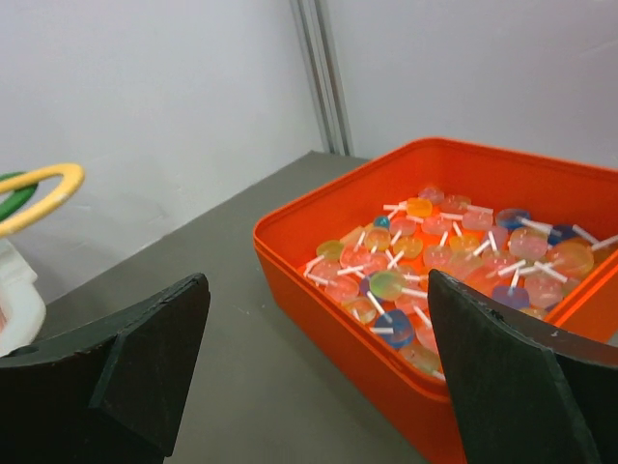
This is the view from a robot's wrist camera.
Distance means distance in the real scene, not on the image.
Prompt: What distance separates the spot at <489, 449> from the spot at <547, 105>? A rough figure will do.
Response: 34 cm

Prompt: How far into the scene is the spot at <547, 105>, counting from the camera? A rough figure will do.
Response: 33 cm

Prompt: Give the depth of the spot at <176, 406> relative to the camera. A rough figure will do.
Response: 12 cm

